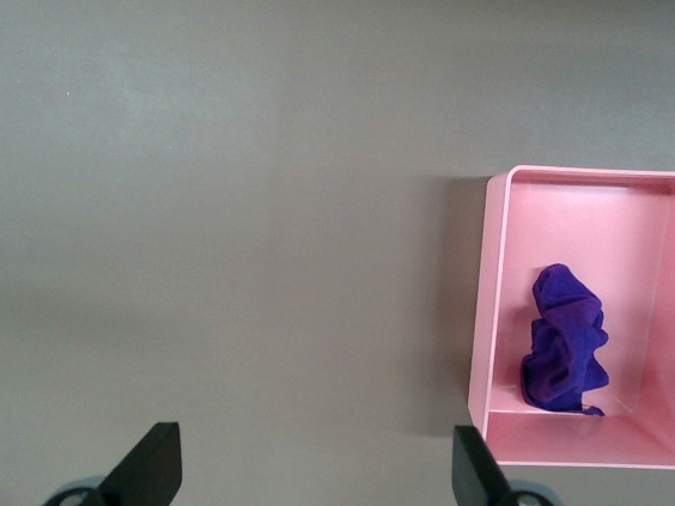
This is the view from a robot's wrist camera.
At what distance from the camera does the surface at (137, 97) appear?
54.6 cm
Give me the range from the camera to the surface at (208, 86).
54.1 cm
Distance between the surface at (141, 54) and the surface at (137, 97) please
4.8 cm
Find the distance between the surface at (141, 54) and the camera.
53.8 cm
